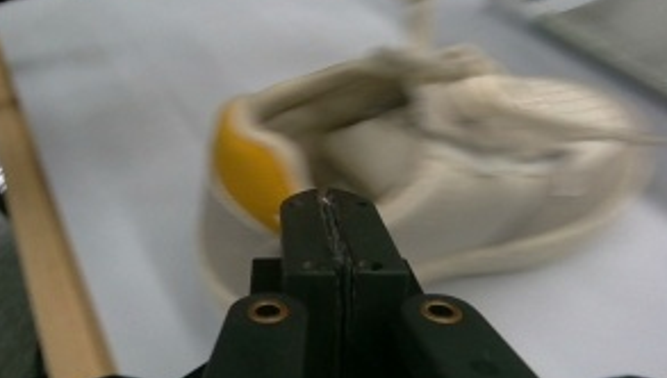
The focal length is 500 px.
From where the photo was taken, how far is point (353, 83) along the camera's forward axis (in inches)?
5.79

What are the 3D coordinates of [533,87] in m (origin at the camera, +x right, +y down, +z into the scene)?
(0.071, -0.036, 0.187)

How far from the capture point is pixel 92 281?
0.555 ft

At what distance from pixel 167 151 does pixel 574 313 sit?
0.556ft

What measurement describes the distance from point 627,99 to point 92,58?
0.897ft

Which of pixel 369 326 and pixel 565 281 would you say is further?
pixel 565 281

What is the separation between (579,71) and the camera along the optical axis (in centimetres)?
26.3

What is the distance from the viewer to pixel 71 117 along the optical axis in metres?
0.230

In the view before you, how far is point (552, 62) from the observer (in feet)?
0.878

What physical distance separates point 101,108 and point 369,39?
0.483 ft

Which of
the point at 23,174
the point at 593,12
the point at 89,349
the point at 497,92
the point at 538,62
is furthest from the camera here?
the point at 593,12

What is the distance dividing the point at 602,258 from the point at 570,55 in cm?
13.2

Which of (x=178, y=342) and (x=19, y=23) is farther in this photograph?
(x=19, y=23)

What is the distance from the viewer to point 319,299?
0.232ft

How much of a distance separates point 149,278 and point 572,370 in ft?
0.461

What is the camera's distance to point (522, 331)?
16.4 centimetres

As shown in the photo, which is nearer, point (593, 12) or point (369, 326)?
point (369, 326)

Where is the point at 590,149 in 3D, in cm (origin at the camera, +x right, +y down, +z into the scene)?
(7.8, -1.2, 16.1)

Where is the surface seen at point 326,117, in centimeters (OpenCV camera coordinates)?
(-0.3, -2.2, 15.6)

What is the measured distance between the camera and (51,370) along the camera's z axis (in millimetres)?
148

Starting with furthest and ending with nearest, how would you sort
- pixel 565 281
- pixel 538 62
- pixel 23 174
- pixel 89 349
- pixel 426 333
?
pixel 538 62 → pixel 23 174 → pixel 565 281 → pixel 89 349 → pixel 426 333

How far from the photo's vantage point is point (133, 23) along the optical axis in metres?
0.288

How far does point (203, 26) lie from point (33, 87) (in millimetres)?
100
